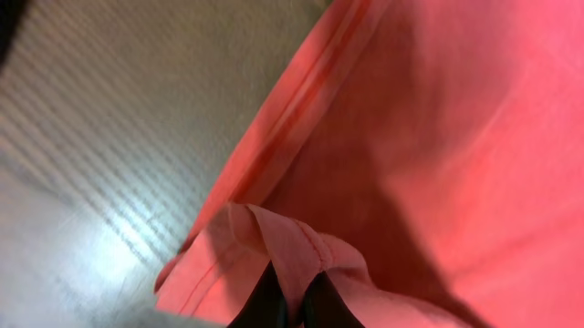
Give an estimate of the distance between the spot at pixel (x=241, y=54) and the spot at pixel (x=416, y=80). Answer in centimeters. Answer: approximately 11.5 centimeters
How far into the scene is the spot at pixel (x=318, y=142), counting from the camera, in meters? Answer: approximately 0.187 meters
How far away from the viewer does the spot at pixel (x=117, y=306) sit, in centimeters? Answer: approximately 17.1 centimeters
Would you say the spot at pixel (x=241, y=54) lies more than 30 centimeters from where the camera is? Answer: no
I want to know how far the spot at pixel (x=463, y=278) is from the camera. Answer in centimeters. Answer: approximately 21.4 centimeters
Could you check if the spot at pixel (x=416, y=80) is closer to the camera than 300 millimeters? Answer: yes
